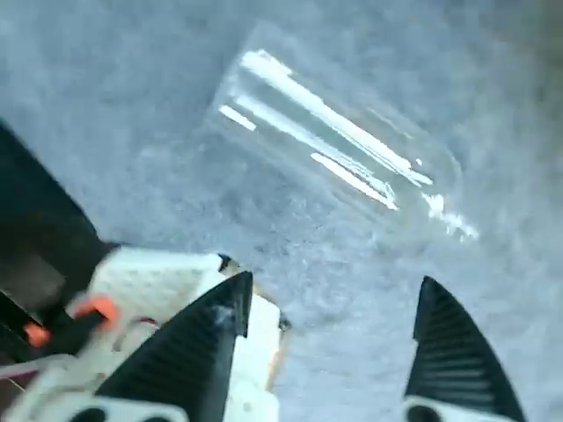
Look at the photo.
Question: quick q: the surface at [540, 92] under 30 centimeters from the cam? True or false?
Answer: True

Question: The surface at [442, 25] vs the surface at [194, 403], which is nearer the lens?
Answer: The surface at [194, 403]

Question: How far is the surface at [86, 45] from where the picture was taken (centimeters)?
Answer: Approximately 15.9 centimeters

